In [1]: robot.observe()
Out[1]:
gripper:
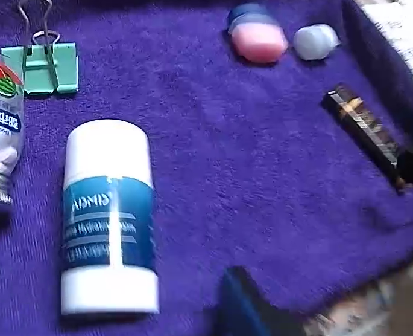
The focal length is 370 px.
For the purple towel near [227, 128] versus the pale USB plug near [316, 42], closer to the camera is the purple towel.
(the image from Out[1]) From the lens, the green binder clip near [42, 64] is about 18 centimetres away.
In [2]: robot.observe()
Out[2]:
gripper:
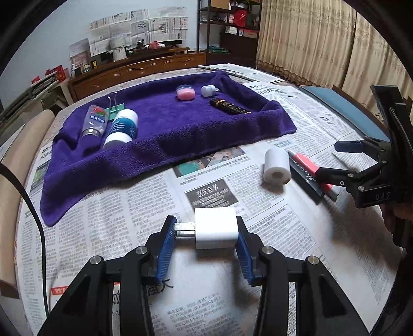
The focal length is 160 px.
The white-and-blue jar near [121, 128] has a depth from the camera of 16 centimetres.
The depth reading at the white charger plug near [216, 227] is 10 centimetres.
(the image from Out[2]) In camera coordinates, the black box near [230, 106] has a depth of 24 centimetres.
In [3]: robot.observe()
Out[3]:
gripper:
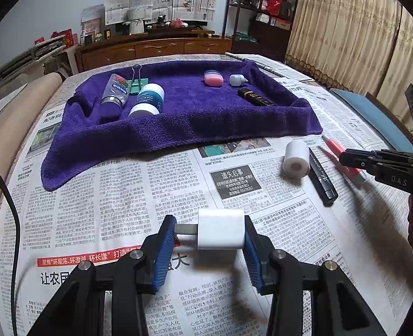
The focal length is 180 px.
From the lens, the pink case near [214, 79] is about 29 centimetres away.
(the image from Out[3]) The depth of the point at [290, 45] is 214 centimetres.
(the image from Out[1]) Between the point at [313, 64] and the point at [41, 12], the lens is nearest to the point at [41, 12].
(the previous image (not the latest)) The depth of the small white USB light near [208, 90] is 27 centimetres.
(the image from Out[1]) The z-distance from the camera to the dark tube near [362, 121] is 22 centimetres.
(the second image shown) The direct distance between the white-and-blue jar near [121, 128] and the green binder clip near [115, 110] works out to 11 centimetres.
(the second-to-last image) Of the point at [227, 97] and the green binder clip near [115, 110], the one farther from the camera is the point at [227, 97].
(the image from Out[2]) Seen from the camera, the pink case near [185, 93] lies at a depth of 26 centimetres.
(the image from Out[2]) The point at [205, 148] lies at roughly 18 centimetres from the camera.
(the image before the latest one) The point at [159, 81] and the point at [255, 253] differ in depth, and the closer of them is the point at [255, 253].
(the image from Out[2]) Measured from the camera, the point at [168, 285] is 10 centimetres away.
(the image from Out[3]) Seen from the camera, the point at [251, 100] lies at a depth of 27 centimetres.
